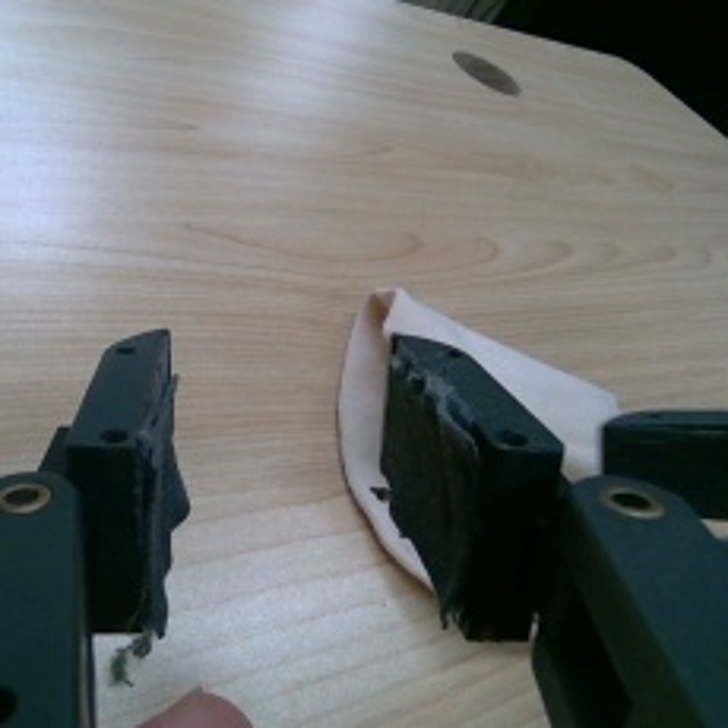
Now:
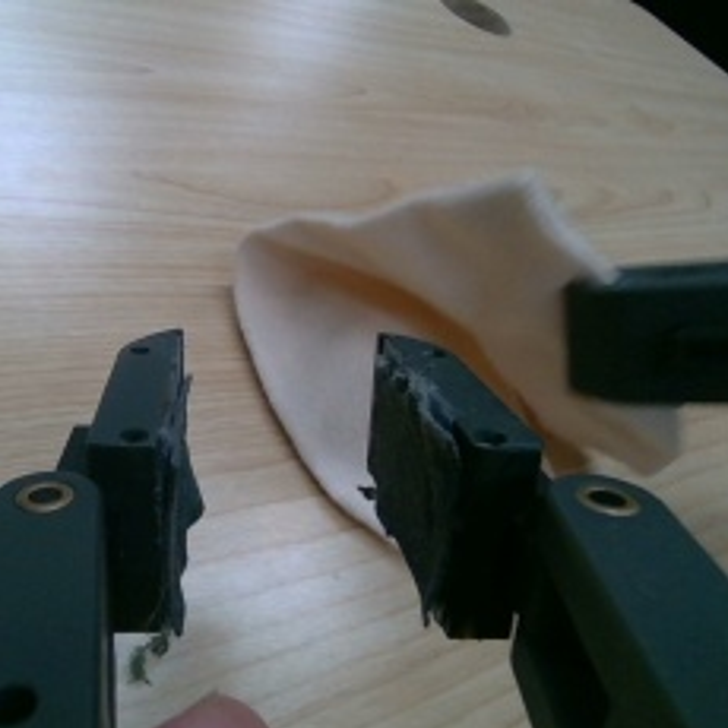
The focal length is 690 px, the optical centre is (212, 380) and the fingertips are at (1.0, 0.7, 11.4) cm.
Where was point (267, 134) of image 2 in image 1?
[302, 189]
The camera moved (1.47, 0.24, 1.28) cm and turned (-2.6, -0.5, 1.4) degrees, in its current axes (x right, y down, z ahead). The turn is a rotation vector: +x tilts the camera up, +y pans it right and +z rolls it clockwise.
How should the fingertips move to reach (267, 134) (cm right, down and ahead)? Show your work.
Same point in image 1: (302, 189)
Lens distortion: small
With the camera's turn undone = (302, 189) rotated by (2.6, 0.5, -1.4) degrees = (304, 152)
Shift in x = 304 - 267 = 37 px
Pixels from centre = 304 - 212 = 92 px
Depth = (focal length × move right - pixels from centre × move ahead) / shift = (690 × 1.47 - 92 × 1.28) / 37 = (1014.3 - 117.76) / 37 = 896.54 / 37 = 24.2 cm
Right of the camera = (x - centre x) × depth / focal length = (267 - 212) × 24.2 / 690 = 1.9 cm
Down from the camera = (y - centre y) × depth / focal length = (134 - 380) × 24.2 / 690 = -8.6 cm
From the fingertips = (right, down, depth) - fingertips = (1.9, -8.6, 24.2) - (1.0, 0.7, 11.4) = (0.9, -9.3, 12.8) cm
If I closed now, would that point be between the fingertips? no
